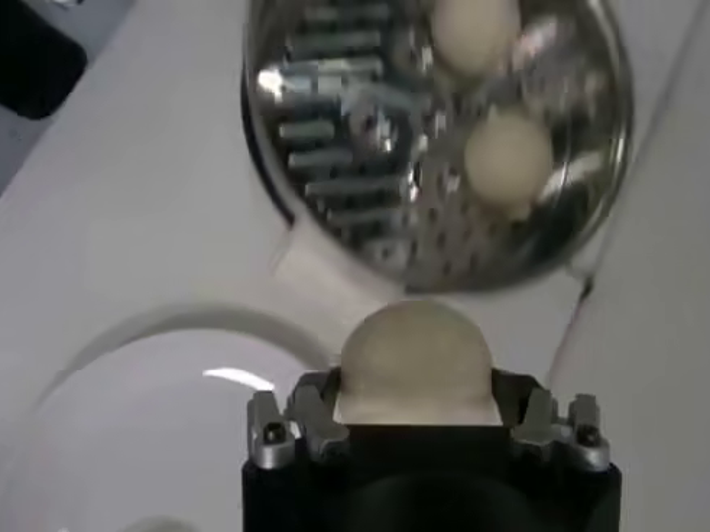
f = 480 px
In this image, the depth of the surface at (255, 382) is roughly 48 centimetres.
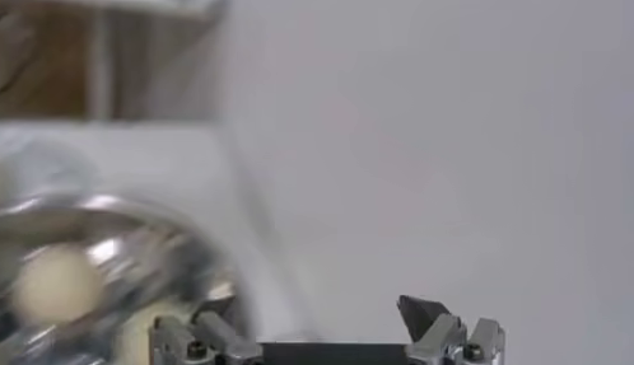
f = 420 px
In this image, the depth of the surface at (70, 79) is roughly 154 centimetres.
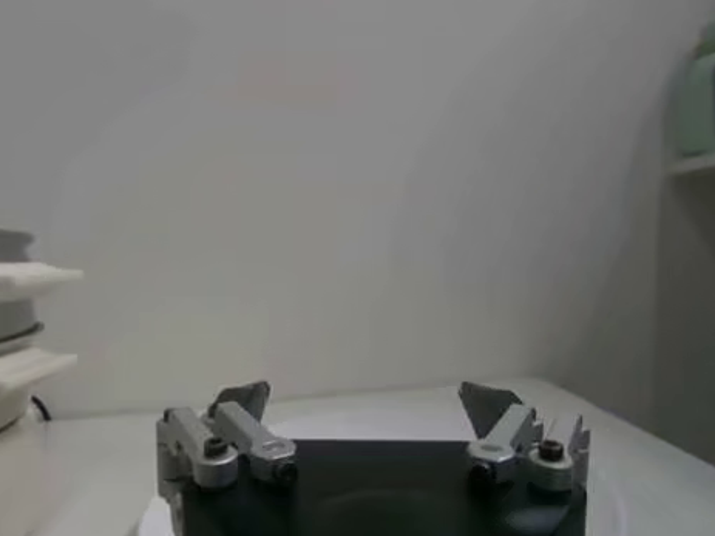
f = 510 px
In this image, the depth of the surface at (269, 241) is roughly 69 centimetres.
